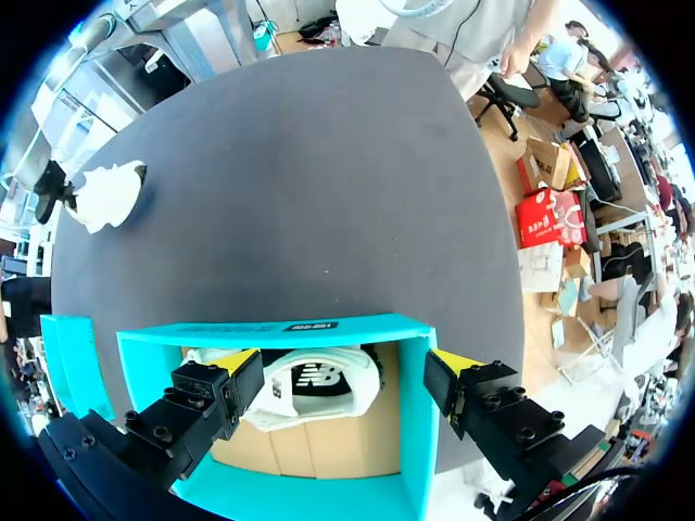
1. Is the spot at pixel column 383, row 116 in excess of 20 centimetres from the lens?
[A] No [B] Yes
B
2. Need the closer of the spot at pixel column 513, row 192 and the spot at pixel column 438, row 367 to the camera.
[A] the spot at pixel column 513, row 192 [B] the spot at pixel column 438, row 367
B
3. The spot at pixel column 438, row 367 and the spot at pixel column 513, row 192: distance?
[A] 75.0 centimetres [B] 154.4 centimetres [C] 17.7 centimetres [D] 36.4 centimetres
B
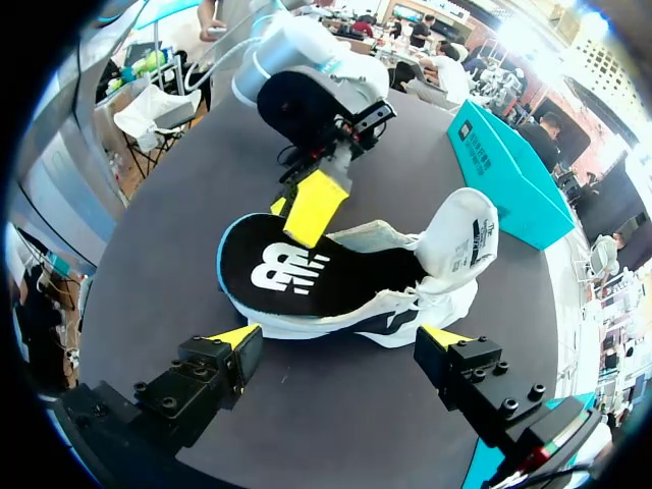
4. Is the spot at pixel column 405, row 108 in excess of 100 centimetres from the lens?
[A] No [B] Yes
A
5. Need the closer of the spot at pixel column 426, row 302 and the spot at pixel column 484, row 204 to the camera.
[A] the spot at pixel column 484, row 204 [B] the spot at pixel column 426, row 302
A
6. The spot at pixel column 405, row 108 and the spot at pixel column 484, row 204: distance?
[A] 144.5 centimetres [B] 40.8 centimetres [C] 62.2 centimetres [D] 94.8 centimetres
C
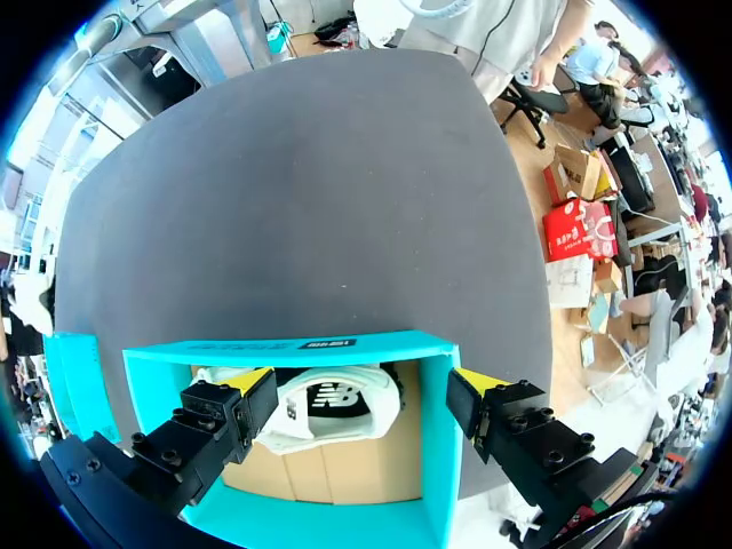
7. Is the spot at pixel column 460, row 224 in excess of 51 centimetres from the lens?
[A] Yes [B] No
B
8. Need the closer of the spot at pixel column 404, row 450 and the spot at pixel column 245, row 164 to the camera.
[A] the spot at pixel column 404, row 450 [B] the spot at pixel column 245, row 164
A
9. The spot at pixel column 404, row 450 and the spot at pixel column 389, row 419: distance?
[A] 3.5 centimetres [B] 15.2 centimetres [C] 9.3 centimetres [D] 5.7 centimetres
B
